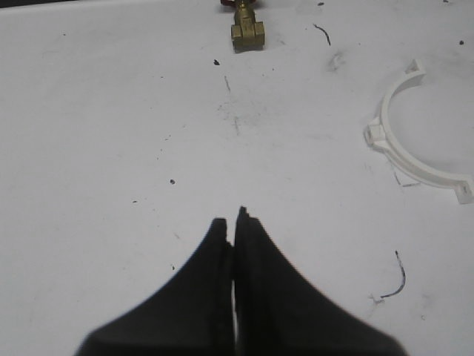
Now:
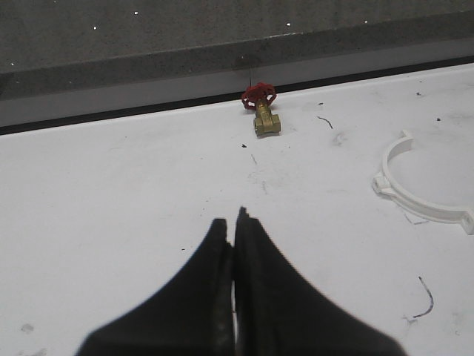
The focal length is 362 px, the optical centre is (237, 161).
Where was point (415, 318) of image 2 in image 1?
[382, 298]
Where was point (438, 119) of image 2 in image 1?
[461, 42]
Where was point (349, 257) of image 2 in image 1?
[323, 224]
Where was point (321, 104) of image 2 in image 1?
[320, 4]
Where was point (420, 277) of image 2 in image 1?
[396, 252]
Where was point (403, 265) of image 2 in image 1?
[381, 237]
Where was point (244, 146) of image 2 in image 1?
[216, 63]
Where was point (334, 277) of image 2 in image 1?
[304, 247]
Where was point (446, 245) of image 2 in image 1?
[433, 216]
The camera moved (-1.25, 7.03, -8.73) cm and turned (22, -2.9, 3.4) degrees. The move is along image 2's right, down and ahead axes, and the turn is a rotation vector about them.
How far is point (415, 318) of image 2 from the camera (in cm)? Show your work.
Same point in image 1: (382, 298)
Lens distortion: small
Without the rotation = (382, 298) rotated by (-22, 2.9, -3.4) degrees = (462, 489)
Disparity in y = 489 - 318 = 171 px
Pixels from centre = 489 - 161 = 328 px
Depth = (focal length * move down - pixels from centre * move ahead) / disparity = (362 * 7.03 - 328 * (-8.73)) / 171 = (2544.86 - (-2863.44)) / 171 = 5408.3 / 171 = 31.6 cm
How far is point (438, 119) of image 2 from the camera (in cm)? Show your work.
Same point in image 1: (461, 42)
Lens distortion: small
Without the rotation = (461, 42) rotated by (-22, 2.9, -3.4) degrees = (470, 170)
Disparity in y = 170 - 119 = 51 px
Pixels from centre = 170 - 161 = 9 px
Depth = (focal length * move down - pixels from centre * move ahead) / disparity = (362 * 7.03 - 9 * (-8.73)) / 51 = (2544.86 - (-78.57)) / 51 = 2623.43 / 51 = 51.4 cm
